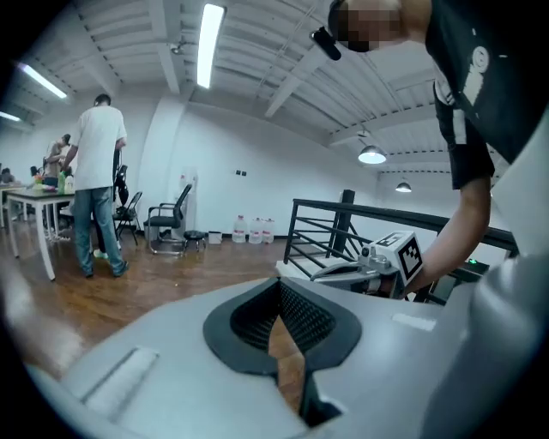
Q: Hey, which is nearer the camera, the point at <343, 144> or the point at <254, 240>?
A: point at <254, 240>
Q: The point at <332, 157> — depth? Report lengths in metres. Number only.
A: 3.2
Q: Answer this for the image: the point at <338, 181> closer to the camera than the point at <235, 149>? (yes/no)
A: no
